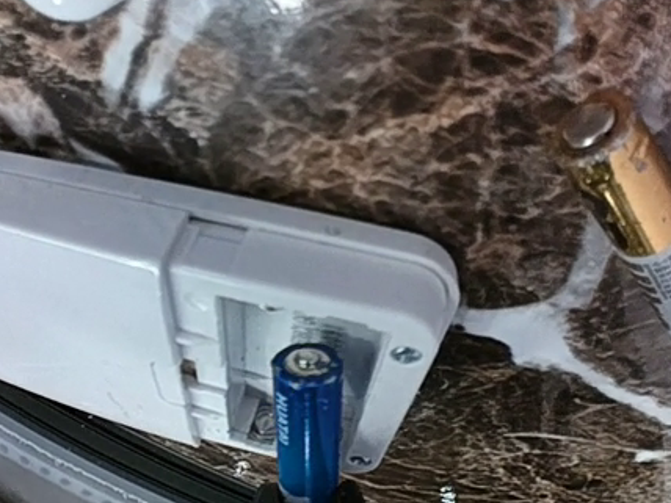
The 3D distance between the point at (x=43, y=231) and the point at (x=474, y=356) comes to 2.7 inches.
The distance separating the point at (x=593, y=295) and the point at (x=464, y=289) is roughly 0.8 inches.
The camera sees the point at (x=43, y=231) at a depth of 2.4 inches.
